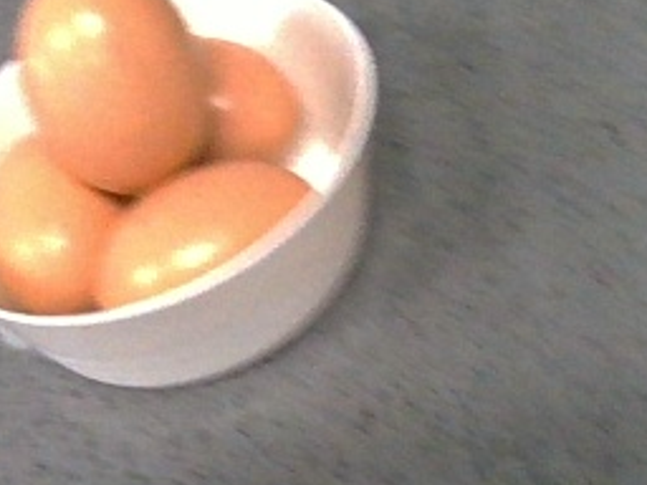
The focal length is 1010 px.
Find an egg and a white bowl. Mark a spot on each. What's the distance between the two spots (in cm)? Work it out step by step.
Egg: at (114, 79), depth ≈ 22.1 cm
White bowl: at (188, 334), depth ≈ 22.2 cm
Difference across the image ≈ 5.8 cm
Depth difference = 22.2 - 22.1 = 0.1 cm
Straight-line distance = sqrt(difference across the image^2 + depth difference^2) = sqrt(5.8^2 + 0.1^2) = 5.8 cm
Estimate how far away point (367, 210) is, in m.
0.271
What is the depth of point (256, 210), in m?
0.224
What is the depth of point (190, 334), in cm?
22.2
